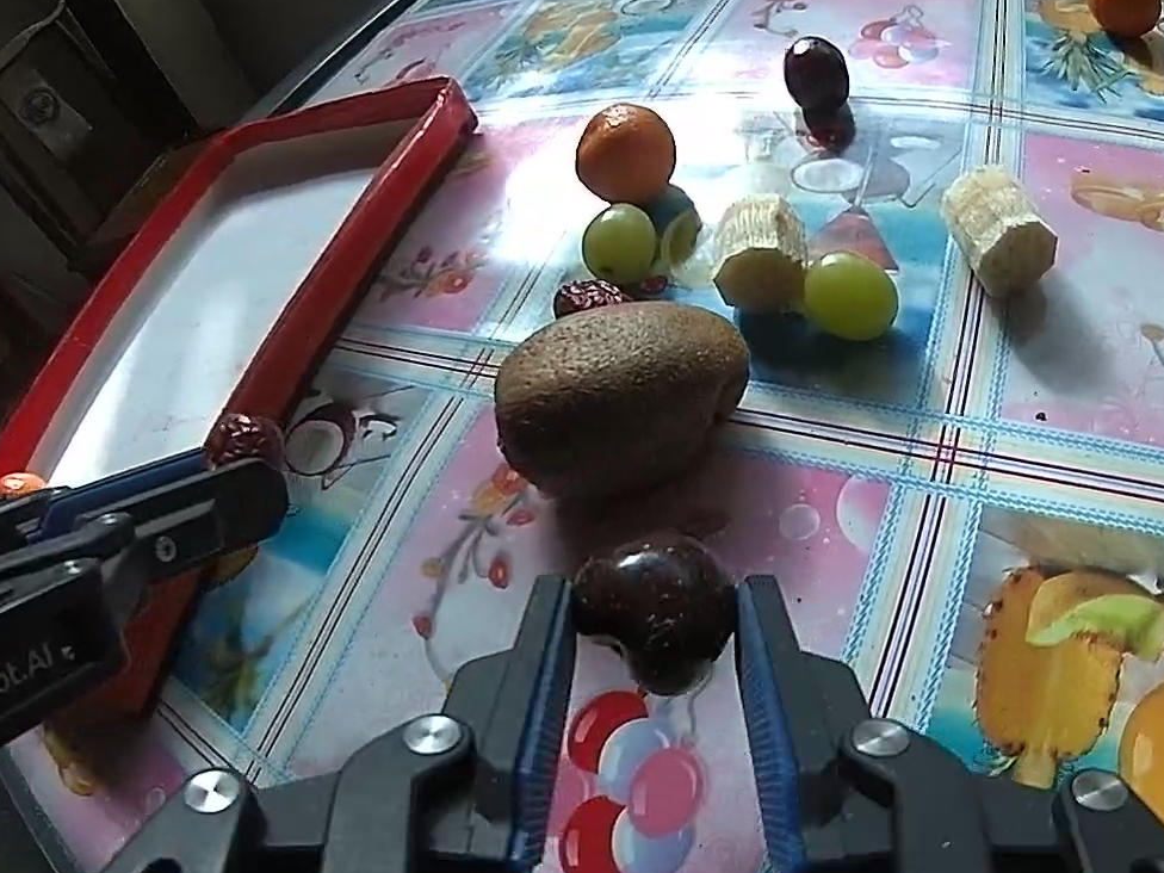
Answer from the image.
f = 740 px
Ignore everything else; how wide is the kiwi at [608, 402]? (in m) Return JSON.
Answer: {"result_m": 0.060}
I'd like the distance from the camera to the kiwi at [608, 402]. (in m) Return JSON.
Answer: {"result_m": 0.161}
